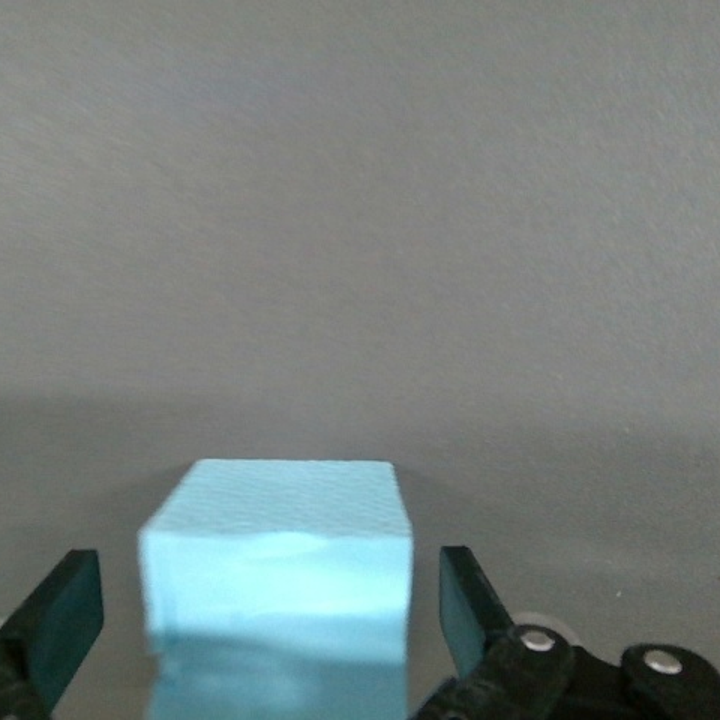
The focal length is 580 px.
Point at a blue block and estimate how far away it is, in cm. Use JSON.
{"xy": [276, 561], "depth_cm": 13.3}
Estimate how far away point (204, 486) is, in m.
0.159
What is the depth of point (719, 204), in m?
0.162
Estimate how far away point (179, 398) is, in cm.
17.5
